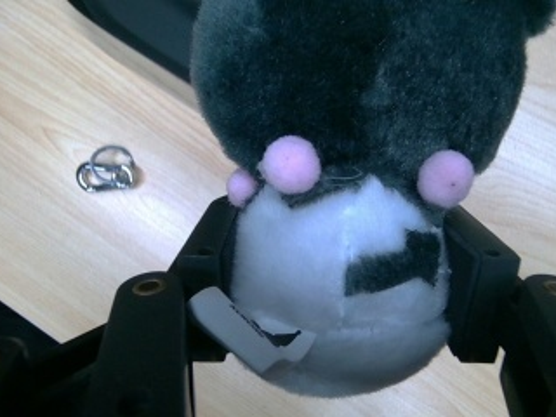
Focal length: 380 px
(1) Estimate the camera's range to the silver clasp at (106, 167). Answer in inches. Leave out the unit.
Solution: 11.7
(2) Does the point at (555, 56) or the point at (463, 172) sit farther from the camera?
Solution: point at (555, 56)
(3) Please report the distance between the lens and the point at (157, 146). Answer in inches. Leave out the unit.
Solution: 11.7
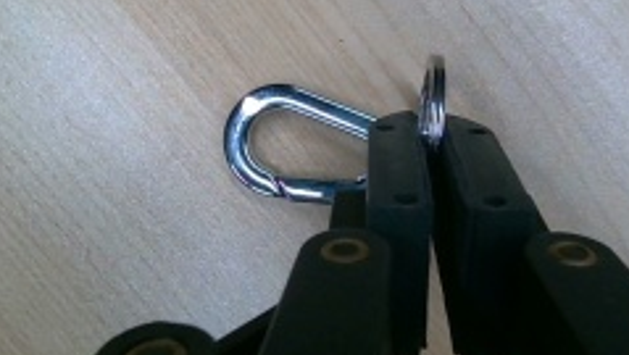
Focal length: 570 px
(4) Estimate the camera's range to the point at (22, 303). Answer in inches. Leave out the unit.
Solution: 5.0
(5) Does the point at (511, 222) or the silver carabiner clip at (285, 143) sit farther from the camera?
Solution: silver carabiner clip at (285, 143)
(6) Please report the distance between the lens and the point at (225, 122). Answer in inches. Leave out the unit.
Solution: 4.8
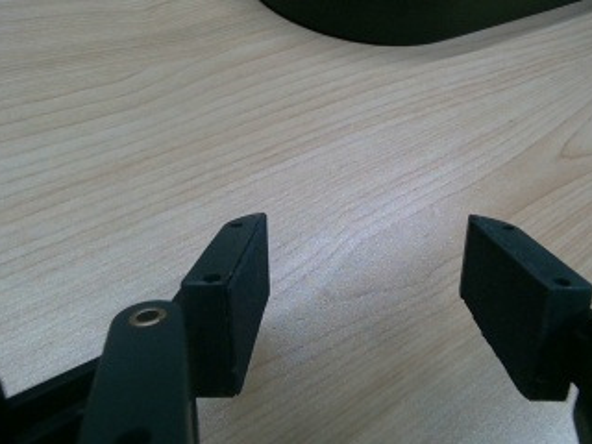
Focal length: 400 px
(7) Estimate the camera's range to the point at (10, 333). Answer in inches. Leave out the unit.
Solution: 4.5
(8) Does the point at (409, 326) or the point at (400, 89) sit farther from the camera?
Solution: point at (400, 89)
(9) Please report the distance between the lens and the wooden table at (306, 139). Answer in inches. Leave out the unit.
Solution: 6.4
